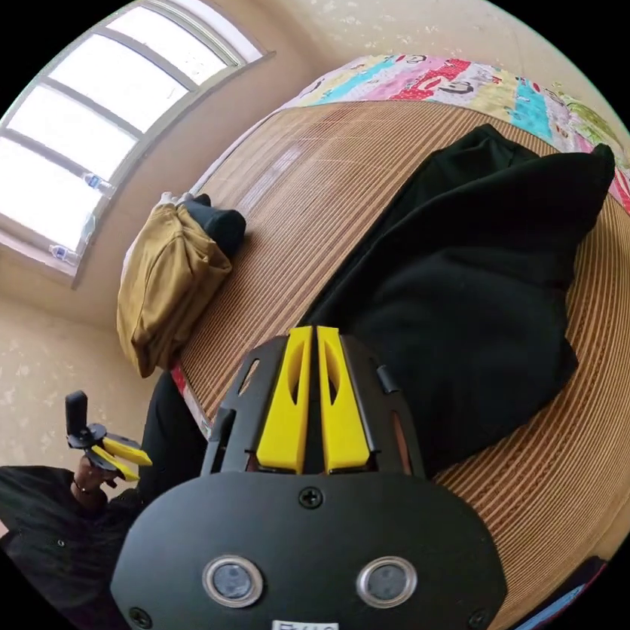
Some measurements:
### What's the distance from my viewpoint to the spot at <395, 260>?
The estimated depth of the spot at <395, 260> from the camera is 22.6 centimetres.

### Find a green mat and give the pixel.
I don't see a green mat.

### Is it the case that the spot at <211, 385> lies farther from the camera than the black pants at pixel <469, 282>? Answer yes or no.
yes

